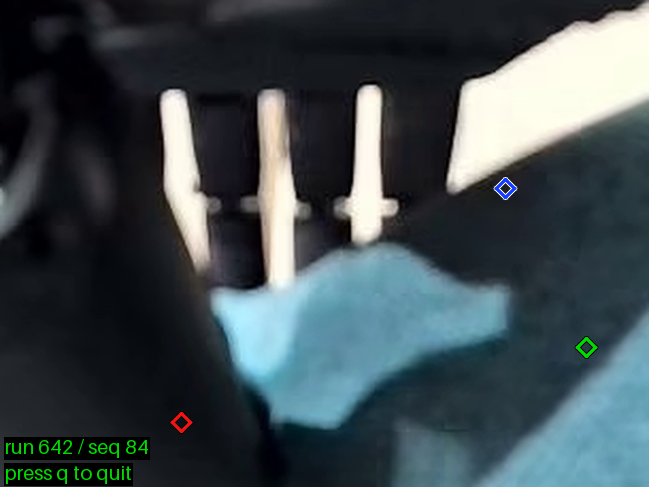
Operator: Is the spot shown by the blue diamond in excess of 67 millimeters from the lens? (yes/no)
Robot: yes
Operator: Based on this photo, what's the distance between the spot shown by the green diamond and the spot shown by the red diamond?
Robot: 50 millimeters
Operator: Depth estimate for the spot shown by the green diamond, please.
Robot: 82 millimeters
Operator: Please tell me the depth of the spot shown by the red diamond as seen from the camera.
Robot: 76 millimeters
